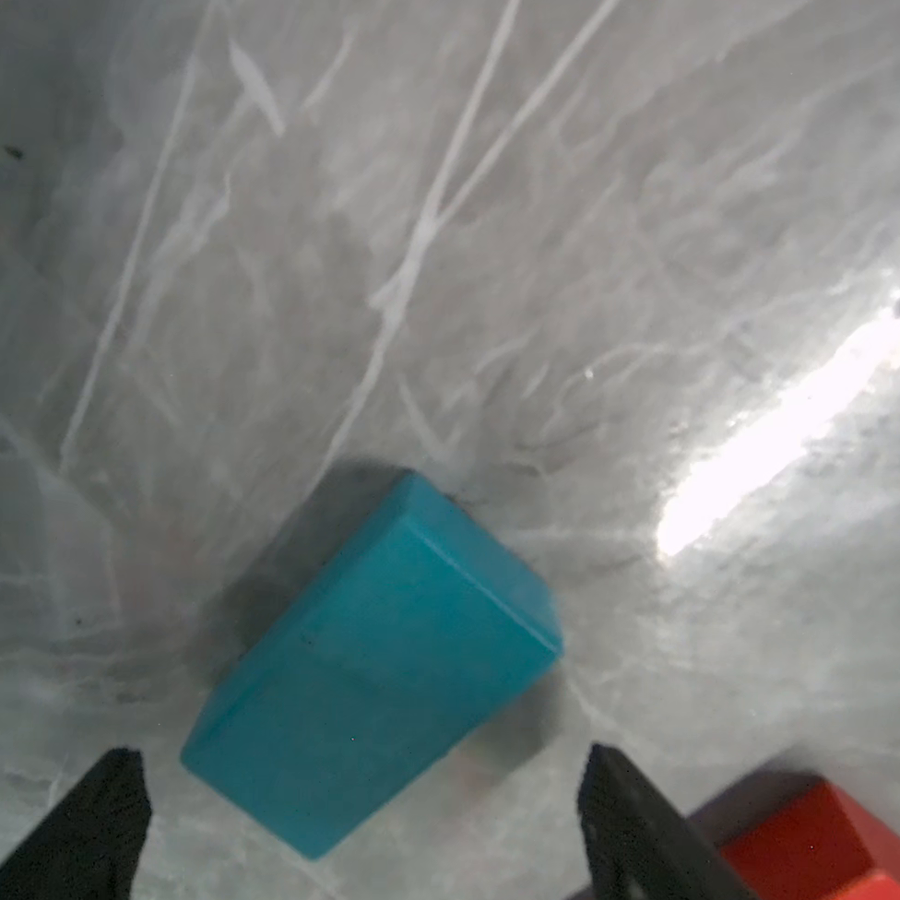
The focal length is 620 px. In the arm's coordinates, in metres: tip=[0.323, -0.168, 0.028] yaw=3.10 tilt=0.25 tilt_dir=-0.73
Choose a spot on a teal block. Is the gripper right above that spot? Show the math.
Teal block: pixel (368, 668)
Going straight down, the gripper lands at: (383, 765)
Gap right in the picture ≈ -0.003 m
Gap up in the picture ≈ 0.017 m
Picture right, in the arm's axes = (cos(yaw), sin(yaw)) = (cos(3.10), sin(3.10)) = (-0.999, 0.042)
Picture up, in the arm's axes = (-sin(yaw), cos(yaw)) = (-0.042, -0.999)
Move = gap right · picture right + gap up · picture up = -0.003 · (-0.999, 0.042) + 0.017 · (-0.042, -0.999) = (0.002, -0.017) m
New position = tip + move = (0.323, -0.168) + (0.002, -0.017) = (0.325, -0.185) m
Distance to move = √(0.002² + (-0.017)²) = 0.017 m
Lined up (within 0.02 m)? 0.017 < 0.02, so yes
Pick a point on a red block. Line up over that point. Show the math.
Red block: pixel (858, 888)
Going straight down, the gripper lands at: (383, 765)
Gap right in the picture ≈ 0.069 m
Gap up in the picture ≈ -0.009 m
Picture right, in the arm's axes = (cos(yaw), sin(yaw)) = (cos(3.10), sin(3.10)) = (-0.999, 0.042)
Picture up, in the arm's axes = (-sin(yaw), cos(yaw)) = (-0.042, -0.999)
Move = gap right · picture right + gap up · picture up = 0.069 · (-0.999, 0.042) + (-0.009) · (-0.042, -0.999) = (-0.069, 0.012) m
New position = tip + move = (0.323, -0.168) + (-0.069, 0.012) = (0.254, -0.156) m
Distance to move = √((-0.069)² + 0.012²) = 0.070 m
Already lined up (within 0.02 m)? 0.070 ≥ 0.02, so no
